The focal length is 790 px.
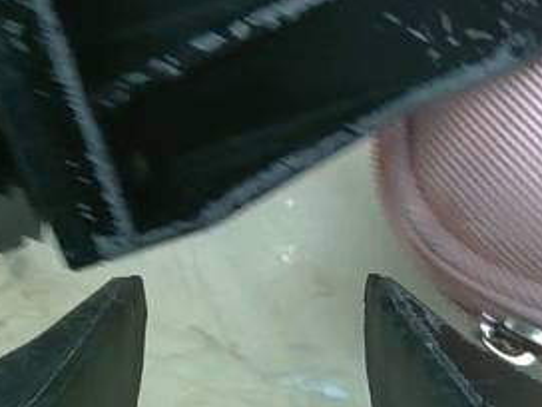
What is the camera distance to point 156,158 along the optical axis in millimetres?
113

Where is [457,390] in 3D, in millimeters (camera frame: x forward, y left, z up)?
(89, -21, -21)

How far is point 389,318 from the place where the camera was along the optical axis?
0.120 m

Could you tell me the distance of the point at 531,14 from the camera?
12.3cm

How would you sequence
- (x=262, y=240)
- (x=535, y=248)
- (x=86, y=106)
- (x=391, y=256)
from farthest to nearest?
1. (x=262, y=240)
2. (x=391, y=256)
3. (x=535, y=248)
4. (x=86, y=106)

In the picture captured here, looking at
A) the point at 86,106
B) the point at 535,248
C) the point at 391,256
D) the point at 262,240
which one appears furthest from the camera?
the point at 262,240

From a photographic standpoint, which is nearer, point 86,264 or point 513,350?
point 86,264

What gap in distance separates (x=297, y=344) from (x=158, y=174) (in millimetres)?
152

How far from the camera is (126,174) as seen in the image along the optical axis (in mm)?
106

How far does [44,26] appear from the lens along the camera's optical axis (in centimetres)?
8.7

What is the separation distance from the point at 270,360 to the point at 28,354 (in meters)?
0.163

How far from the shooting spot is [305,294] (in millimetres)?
257

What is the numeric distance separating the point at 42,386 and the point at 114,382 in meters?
0.030

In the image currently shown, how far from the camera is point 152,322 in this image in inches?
11.27

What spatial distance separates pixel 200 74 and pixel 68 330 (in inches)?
1.61

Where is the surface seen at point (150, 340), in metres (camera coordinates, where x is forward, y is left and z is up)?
(0.285, 0.044, -0.050)

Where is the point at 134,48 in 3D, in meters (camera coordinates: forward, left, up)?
(0.104, 0.018, 0.021)

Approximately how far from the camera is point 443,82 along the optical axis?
0.410 ft

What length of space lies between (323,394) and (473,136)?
0.132 meters

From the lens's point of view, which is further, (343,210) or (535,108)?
(343,210)

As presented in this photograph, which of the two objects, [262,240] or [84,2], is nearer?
[84,2]

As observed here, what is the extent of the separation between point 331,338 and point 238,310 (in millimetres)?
37

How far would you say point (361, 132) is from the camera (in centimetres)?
12.2
